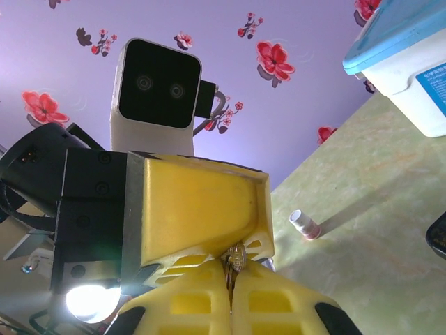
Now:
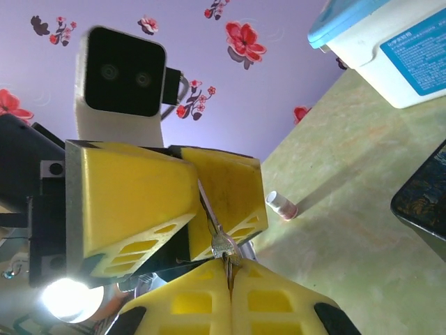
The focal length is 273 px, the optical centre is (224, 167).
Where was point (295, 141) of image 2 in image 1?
[319, 161]
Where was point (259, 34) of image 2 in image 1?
[289, 54]
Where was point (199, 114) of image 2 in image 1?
[225, 128]
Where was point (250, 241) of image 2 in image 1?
[270, 259]
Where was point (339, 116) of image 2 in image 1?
[366, 139]
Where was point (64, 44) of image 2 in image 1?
[104, 54]
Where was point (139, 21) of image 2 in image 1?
[175, 37]
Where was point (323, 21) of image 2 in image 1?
[359, 49]
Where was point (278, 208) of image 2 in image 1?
[301, 227]
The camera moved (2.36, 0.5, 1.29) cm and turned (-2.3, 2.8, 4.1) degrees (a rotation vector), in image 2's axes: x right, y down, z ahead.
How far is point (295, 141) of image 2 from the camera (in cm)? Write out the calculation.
Same point in image 1: (319, 161)
Lens distortion: small
Corrected for the turn = (319, 161) rotated by (2.3, -2.8, -4.1) degrees = (303, 144)
Shift in x = 303 − 295 = 8 px, too small to triangulate
Estimated depth ≈ 61.8 cm
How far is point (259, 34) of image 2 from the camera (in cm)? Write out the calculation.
Same point in image 1: (289, 54)
Lens distortion: small
Corrected for the turn = (289, 54) rotated by (2.3, -2.8, -4.1) degrees = (267, 38)
Shift in x = 267 − 259 = 8 px, too small to triangulate
Estimated depth ≈ 67.2 cm
